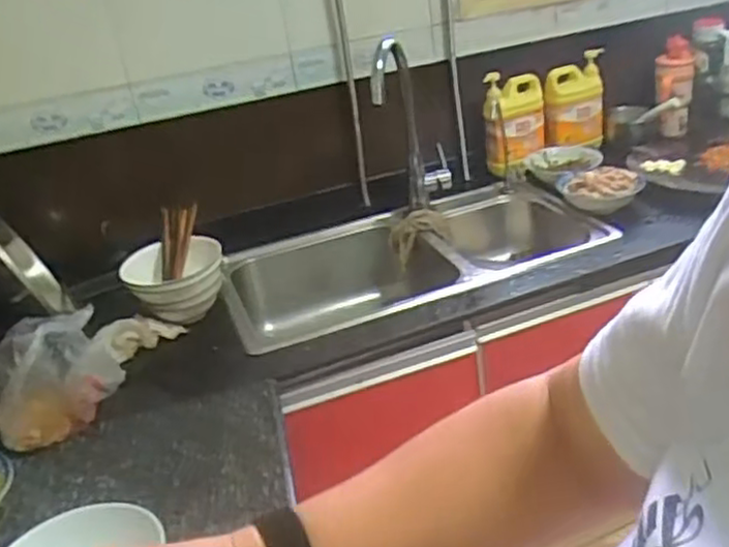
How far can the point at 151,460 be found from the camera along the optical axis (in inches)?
41.28

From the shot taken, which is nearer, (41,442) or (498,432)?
(498,432)

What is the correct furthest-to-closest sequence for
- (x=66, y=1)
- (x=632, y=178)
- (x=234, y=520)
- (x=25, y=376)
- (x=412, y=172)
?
1. (x=412, y=172)
2. (x=632, y=178)
3. (x=66, y=1)
4. (x=25, y=376)
5. (x=234, y=520)

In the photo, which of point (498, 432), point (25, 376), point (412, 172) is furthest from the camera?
point (412, 172)

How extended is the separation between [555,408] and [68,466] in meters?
0.864

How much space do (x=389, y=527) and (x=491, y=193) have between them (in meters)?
1.431

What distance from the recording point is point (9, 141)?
1469 mm

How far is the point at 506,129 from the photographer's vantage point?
1.769 metres

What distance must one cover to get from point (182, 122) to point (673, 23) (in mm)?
1302

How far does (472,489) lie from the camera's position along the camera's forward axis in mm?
408

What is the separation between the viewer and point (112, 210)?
5.483 feet

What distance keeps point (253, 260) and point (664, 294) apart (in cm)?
136.1

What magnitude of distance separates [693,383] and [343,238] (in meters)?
1.441

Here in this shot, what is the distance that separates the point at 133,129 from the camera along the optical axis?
1534 mm

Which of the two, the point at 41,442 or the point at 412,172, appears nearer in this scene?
the point at 41,442

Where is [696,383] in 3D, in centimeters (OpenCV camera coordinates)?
(11.7, 3.9, 25.6)

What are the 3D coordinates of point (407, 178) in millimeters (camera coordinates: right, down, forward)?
(106, -229, 1782)

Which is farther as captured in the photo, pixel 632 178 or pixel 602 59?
pixel 602 59

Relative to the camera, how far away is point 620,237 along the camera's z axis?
1506 millimetres

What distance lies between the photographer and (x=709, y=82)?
1.956 m

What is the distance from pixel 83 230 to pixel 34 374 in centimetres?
67.2

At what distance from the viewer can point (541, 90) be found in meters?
1.824

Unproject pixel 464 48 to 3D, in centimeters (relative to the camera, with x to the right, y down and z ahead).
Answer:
(23.9, -53.6, 174.8)
